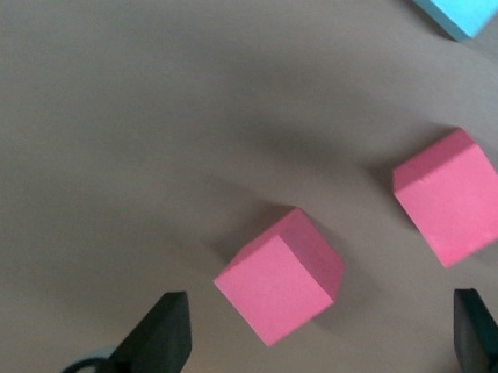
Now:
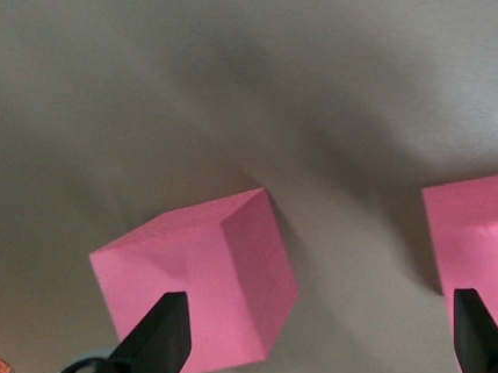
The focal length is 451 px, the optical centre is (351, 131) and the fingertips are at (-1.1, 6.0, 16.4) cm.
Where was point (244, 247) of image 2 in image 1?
[299, 246]
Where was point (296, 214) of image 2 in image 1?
[323, 216]
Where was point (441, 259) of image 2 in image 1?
[408, 209]
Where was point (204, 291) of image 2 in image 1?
[287, 278]
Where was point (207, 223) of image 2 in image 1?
[273, 239]
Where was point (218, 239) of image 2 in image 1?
[283, 246]
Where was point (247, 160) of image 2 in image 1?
[280, 194]
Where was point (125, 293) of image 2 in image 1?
[243, 295]
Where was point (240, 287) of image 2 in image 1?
[308, 271]
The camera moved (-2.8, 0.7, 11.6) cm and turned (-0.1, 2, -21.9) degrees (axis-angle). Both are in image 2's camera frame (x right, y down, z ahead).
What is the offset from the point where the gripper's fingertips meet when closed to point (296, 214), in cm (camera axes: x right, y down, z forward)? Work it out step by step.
Same point in image 1: (323, 216)
Lens distortion: small
Corrected for the turn = (323, 216) rotated by (0.1, -2, 21.9) degrees = (278, 196)
Parallax in x = 278 − 296 = -18 px
Pixels from centre = 278 − 351 = -73 px
Depth = (focal length × move right − pixels from centre × move ahead) / parallax = (451 × (-2.8) − (-73) × 11.6) / (-18) = (-1262.8 − (-846.8)) / (-18) = -416 / (-18) = 23.1 cm
Right of the camera = (x − centre x) × depth / focal length = (296 − 351) × 23.1 / 451 = -2.8 cm
Down from the camera = (y − centre y) × depth / focal length = (214 − 131) × 23.1 / 451 = 4.3 cm
Offset = (right, down, depth) − fingertips = (-2.8, 4.3, 23.1) − (-1.1, 6.0, 16.4) = (-1.7, -1.7, 6.7) cm
Between the fingers? no
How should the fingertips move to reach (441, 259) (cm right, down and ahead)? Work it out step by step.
Same point in image 1: (408, 209)
Lens distortion: small
Corrected for the turn = (408, 209) rotated by (0.1, -2, 21.9) degrees = (360, 221)
Parallax in x = 360 − 441 = -81 px
Pixels from centre = 360 − 351 = 9 px
Depth = (focal length × move right − pixels from centre × move ahead) / parallax = (451 × (-2.8) − 9 × 11.6) / (-81) = (-1262.8 − 104.4) / (-81) = -1367.2 / (-81) = 16.9 cm
Right of the camera = (x − centre x) × depth / focal length = (441 − 351) × 16.9 / 451 = 3.4 cm
Down from the camera = (y − centre y) × depth / focal length = (259 − 131) × 16.9 / 451 = 4.8 cm
Offset = (right, down, depth) − fingertips = (3.4, 4.8, 16.9) − (-1.1, 6.0, 16.4) = (4.5, -1.2, 0.5) cm
Between the fingers? maybe
